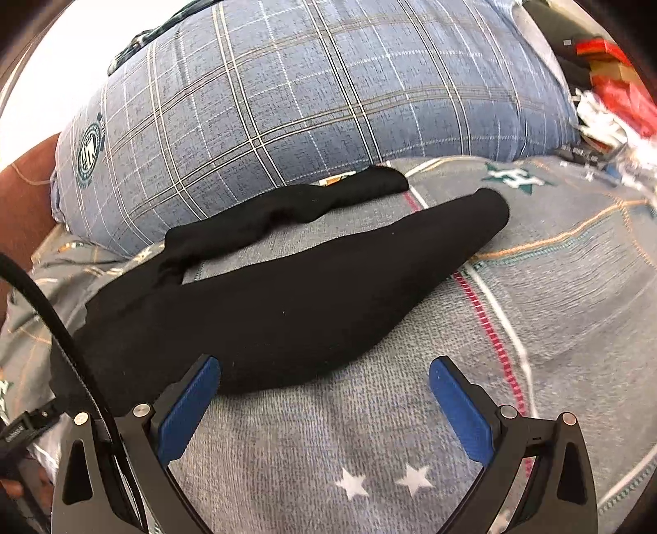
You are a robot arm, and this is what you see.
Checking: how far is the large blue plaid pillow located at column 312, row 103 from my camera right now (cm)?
30.9
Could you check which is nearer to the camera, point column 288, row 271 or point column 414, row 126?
point column 288, row 271
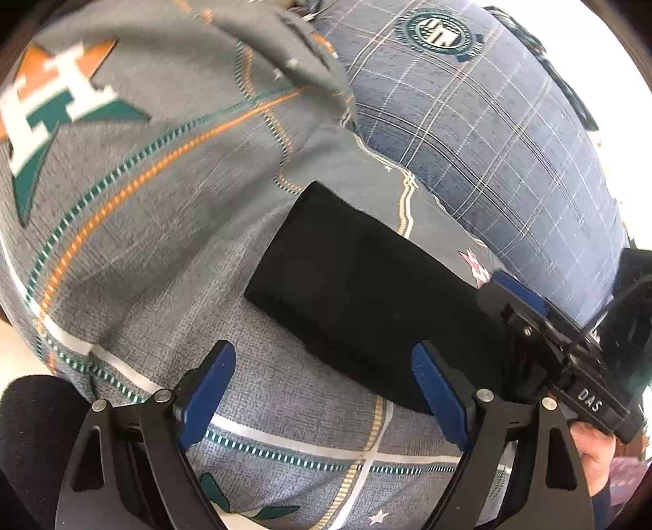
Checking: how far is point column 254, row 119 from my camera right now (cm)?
16.3
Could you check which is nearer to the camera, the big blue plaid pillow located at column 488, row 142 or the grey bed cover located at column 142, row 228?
grey bed cover
